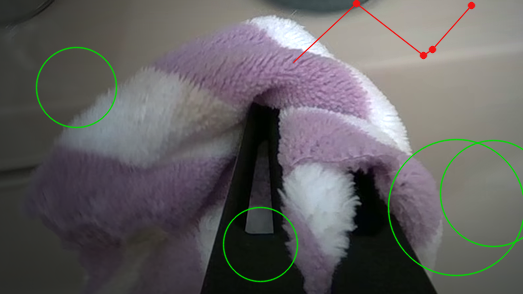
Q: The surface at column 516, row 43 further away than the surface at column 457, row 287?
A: Nope.
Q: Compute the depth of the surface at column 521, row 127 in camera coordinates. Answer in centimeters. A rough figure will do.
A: 21 centimeters.
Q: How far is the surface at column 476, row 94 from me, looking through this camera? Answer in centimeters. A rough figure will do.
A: 20 centimeters.
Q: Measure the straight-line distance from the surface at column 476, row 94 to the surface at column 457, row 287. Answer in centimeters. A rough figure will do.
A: 10 centimeters.
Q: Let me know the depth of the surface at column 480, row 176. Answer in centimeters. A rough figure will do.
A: 22 centimeters.
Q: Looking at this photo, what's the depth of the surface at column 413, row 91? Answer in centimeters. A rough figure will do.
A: 20 centimeters.
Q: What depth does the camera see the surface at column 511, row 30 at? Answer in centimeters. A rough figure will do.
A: 19 centimeters.
